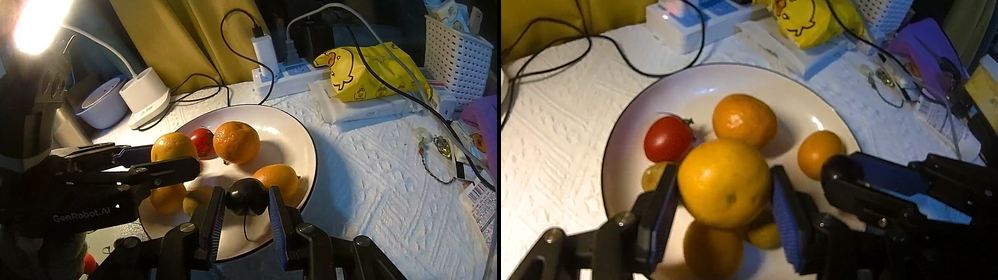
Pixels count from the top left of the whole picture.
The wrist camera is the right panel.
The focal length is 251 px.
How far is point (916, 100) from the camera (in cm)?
25.5
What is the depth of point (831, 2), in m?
0.255
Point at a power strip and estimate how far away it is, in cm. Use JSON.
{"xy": [683, 26], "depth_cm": 23.5}
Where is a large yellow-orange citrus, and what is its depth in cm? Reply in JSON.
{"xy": [724, 182], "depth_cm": 9.7}
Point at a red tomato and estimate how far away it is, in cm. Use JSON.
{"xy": [669, 136], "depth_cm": 14.9}
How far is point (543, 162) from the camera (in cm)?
14.9
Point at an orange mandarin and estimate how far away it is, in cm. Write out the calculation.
Position in the image: (743, 120)
Endpoints: (713, 110), (778, 130)
Size in pixels = √((778 - 713)² + (130 - 110)²) = 68 px
True size ≈ 4.4 cm
Distance = focal length × true size / size in pixels = 251 × 4.4 / 68 = 16.2 cm
